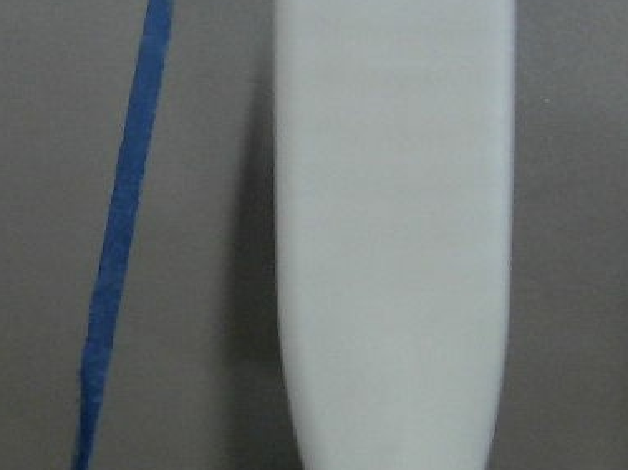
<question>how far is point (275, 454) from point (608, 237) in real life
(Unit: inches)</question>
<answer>5.2 in</answer>
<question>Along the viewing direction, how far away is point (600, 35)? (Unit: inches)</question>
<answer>9.9 in</answer>
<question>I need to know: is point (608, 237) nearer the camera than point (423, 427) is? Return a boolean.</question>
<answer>false</answer>
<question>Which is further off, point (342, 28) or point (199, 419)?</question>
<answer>point (199, 419)</answer>
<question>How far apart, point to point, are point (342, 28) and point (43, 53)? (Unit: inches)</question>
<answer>7.2 in</answer>
